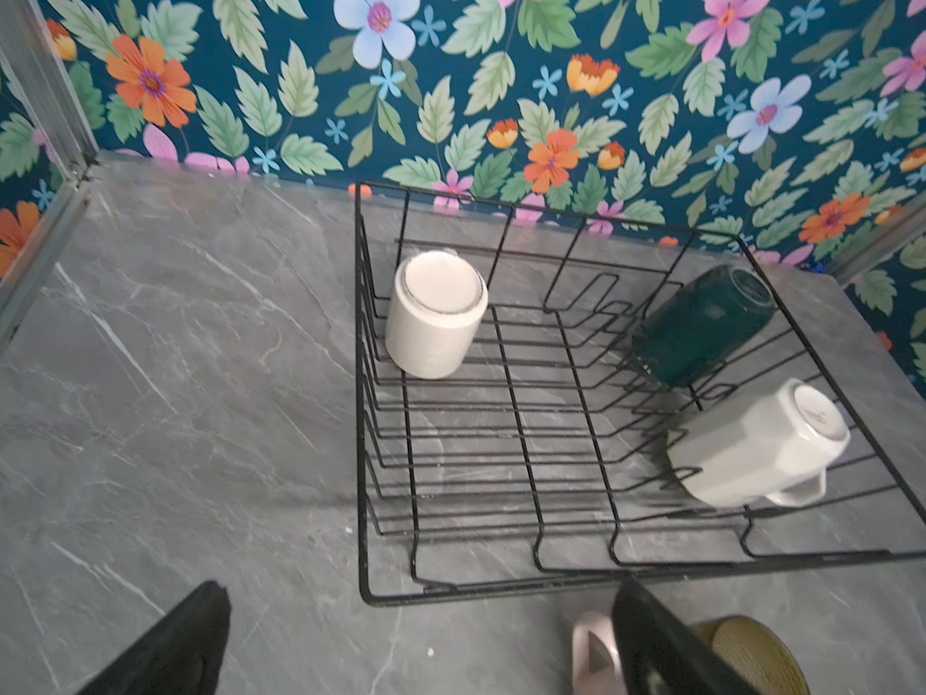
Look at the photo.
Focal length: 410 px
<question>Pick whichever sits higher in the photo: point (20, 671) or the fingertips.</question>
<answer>the fingertips</answer>
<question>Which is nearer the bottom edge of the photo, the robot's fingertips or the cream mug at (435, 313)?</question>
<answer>the robot's fingertips</answer>
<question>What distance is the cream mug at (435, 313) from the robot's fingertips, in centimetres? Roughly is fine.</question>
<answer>26</answer>
